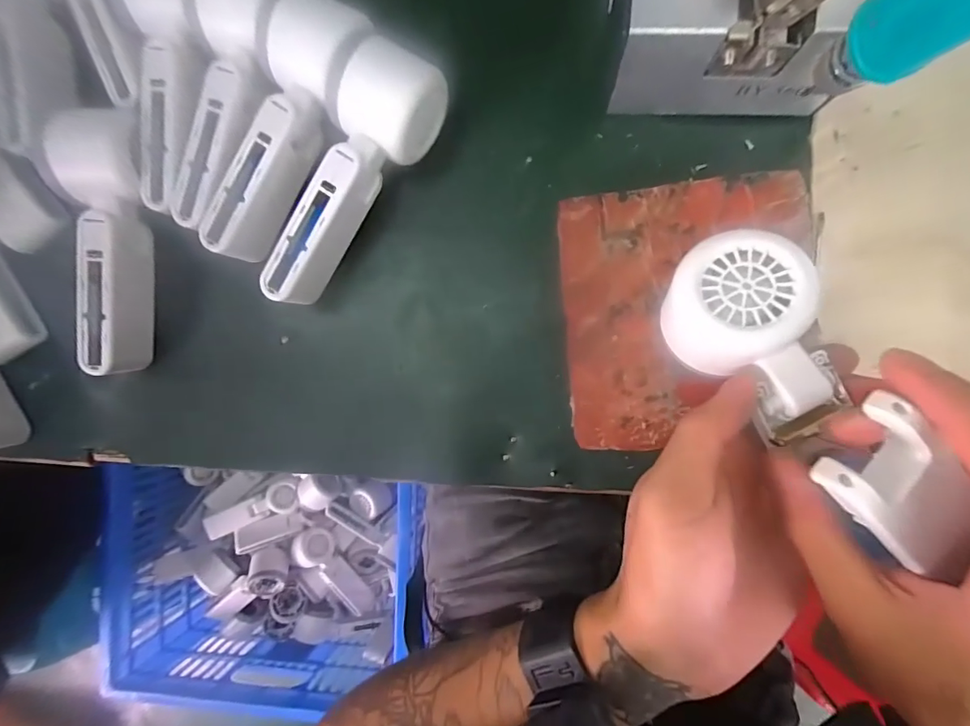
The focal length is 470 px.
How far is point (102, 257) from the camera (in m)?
0.273
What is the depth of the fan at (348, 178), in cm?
28.5
